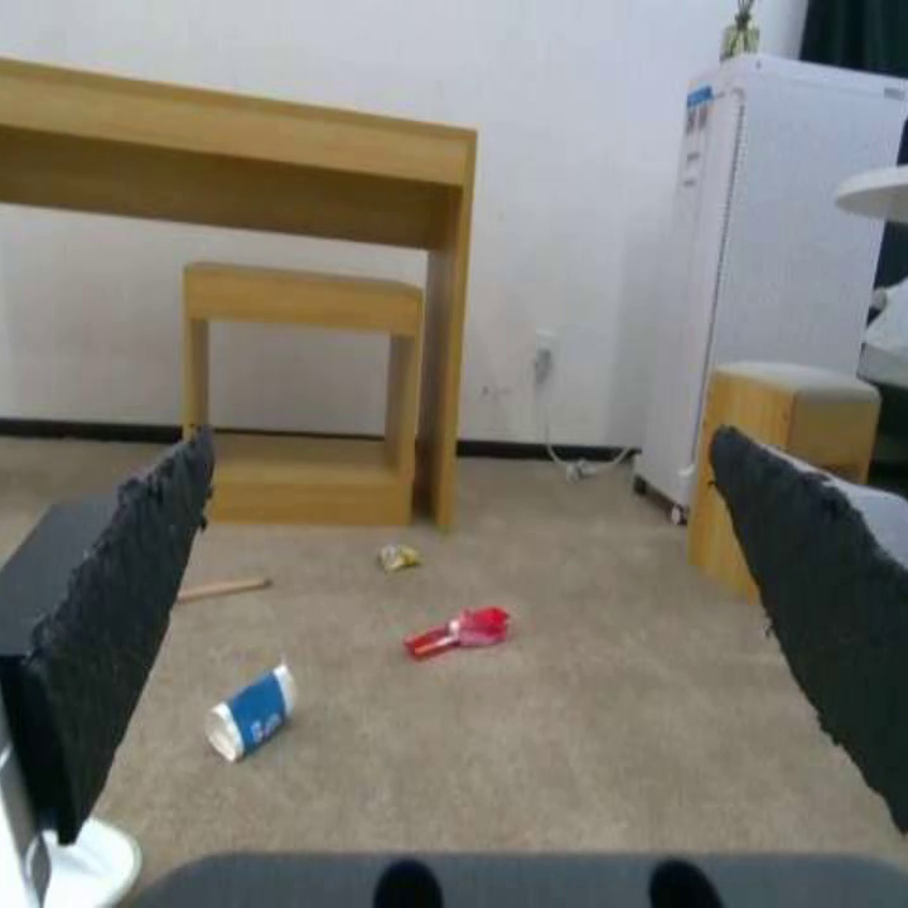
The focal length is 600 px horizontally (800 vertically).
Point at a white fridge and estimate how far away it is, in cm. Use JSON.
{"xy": [779, 251], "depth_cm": 175.9}
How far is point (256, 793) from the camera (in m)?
0.815
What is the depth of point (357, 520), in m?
1.625
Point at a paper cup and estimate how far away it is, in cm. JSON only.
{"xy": [251, 715], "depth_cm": 88.1}
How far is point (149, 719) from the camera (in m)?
0.913
